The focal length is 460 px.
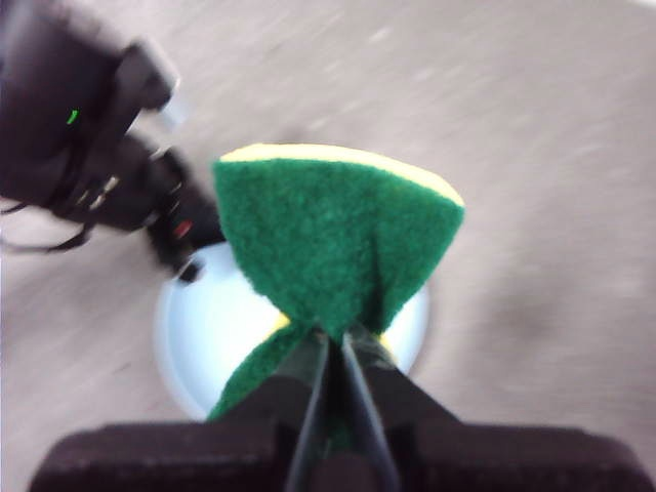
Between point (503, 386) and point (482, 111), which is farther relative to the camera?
point (482, 111)

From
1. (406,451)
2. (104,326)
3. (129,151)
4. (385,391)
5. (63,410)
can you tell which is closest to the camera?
(406,451)

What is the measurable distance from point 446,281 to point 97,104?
0.901 feet

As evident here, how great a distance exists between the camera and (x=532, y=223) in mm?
396

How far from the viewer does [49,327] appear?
1.298ft

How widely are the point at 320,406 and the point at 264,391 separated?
0.01 m

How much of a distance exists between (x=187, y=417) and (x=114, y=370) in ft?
0.25

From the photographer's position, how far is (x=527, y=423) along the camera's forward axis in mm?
319

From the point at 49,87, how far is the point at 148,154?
8.2cm

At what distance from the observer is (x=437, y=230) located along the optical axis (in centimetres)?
13.9

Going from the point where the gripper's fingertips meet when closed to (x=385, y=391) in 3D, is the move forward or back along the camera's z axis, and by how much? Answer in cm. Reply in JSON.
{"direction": "back", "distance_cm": 4.3}

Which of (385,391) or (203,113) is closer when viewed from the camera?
(385,391)

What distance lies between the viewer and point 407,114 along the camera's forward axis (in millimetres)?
474

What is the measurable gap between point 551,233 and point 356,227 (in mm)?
310

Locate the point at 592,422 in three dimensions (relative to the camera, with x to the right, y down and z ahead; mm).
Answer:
(175, 122, 317)

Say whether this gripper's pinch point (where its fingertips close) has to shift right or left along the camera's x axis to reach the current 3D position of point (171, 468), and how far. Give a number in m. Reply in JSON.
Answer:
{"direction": "left", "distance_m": 0.018}

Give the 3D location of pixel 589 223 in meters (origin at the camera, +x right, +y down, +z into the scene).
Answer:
(0.213, -0.017, 0.390)

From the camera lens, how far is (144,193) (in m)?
0.30

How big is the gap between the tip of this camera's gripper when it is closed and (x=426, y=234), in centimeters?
4.0

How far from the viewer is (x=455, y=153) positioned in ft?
1.45

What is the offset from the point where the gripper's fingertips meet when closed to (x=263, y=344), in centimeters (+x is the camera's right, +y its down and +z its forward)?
(-2.2, 0.4, 0.4)

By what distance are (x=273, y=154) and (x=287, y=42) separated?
0.46 meters

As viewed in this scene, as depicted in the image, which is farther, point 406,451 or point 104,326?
point 104,326

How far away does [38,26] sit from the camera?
8.43 inches

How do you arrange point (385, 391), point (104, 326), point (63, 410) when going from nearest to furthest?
point (385, 391) → point (63, 410) → point (104, 326)

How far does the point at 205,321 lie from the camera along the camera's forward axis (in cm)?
37.2

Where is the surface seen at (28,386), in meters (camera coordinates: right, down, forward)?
(-0.247, 0.114, 0.372)
